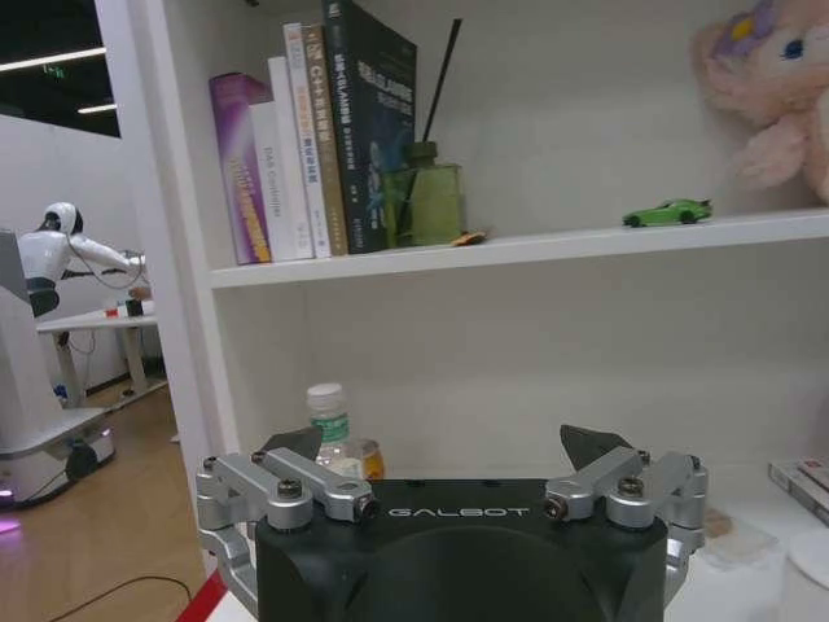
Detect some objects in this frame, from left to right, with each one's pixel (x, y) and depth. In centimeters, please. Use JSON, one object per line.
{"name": "white humanoid robot", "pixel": [45, 447], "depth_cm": 236.7}
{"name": "purple book", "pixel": [232, 95], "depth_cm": 54.0}
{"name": "white book", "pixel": [279, 217], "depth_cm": 55.8}
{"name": "white book", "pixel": [293, 35], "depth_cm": 51.2}
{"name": "white book", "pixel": [294, 198], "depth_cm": 54.7}
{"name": "brown book", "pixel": [314, 39], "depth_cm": 51.0}
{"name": "clear plastic bottle", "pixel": [325, 402], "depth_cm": 55.1}
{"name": "black book", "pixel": [372, 68], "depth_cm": 55.7}
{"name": "green glass bottle", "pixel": [424, 201], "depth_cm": 58.1}
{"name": "green toy car", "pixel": [681, 210], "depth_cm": 49.1}
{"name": "pink plush toy", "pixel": [768, 65], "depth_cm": 54.8}
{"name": "white box", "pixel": [788, 474], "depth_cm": 62.3}

